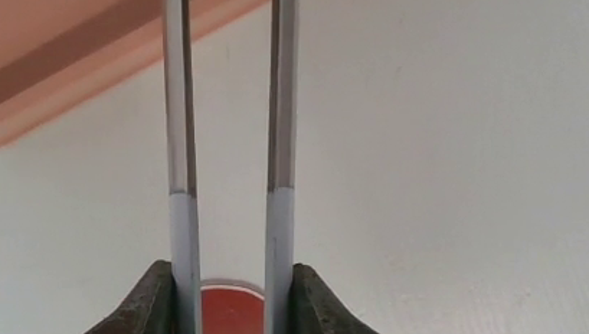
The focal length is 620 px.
The z-distance from the camera to the spot at pixel (232, 213) is 288 millimetres.
Looking through the camera, the spot at pixel (339, 212) is about 284 millimetres away.
The spot at pixel (497, 285) has a depth from the camera of 286 millimetres.
